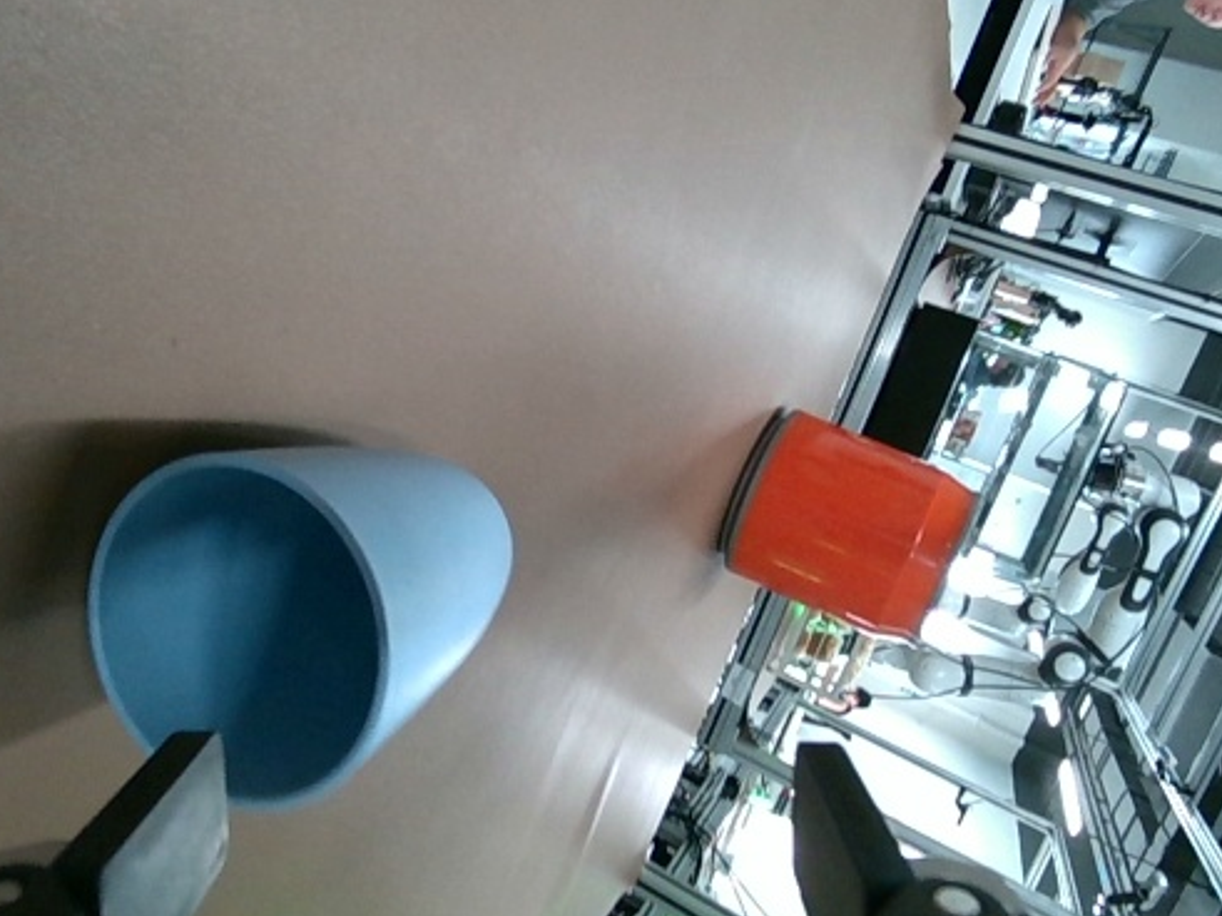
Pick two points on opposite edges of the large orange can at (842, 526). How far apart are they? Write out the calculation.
Physical size ~ 16.6 cm
Edges: (811, 604), (877, 443)
Size in pixels = sqrt((877 - 811)**2 + (604 - 443)**2) = 174 px
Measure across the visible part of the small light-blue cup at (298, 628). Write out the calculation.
Physical size ~ 9.5 cm
Edges: (90, 628), (484, 628)
Size in pixels = 484 - 90 = 394 px
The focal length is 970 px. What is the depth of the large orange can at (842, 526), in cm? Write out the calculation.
Distance = focal length * physical size / size in pixels = 970 * 16.6 / 174 = 92.5 cm
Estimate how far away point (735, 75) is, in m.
0.483
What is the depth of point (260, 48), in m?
0.205
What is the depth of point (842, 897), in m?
0.122
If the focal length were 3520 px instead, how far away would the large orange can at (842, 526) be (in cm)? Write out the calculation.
Distance = focal length * physical size / size in pixels = 3520 * 16.6 / 174 = 335.8 cm
